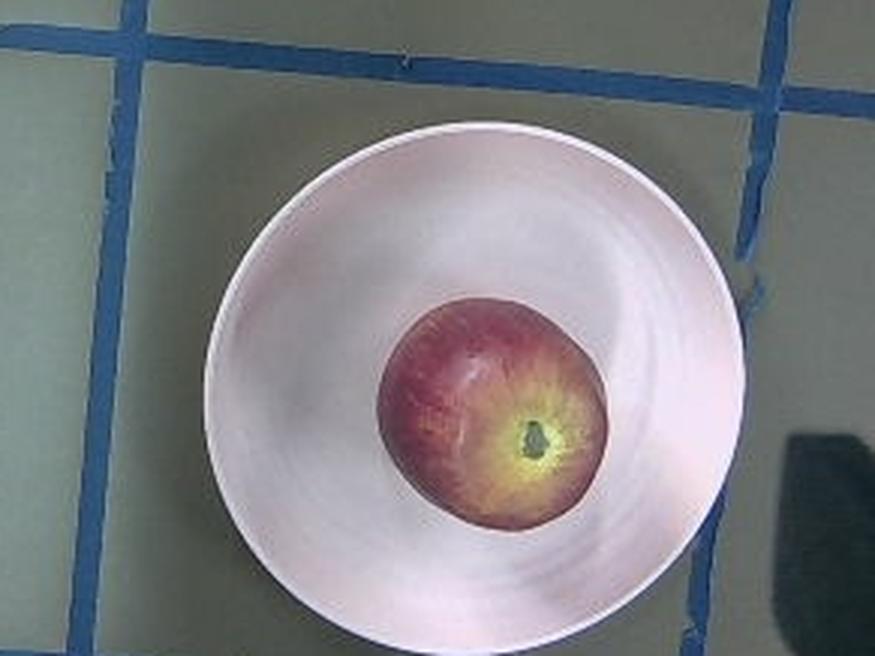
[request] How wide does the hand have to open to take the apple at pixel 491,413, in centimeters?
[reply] Something like 7.6 cm.
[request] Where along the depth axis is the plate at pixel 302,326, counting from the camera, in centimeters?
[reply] Around 51.8 cm.
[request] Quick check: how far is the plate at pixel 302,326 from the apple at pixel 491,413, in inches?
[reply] About 3.4 in.
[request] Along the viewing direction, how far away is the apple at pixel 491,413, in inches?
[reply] Around 18.0 in.
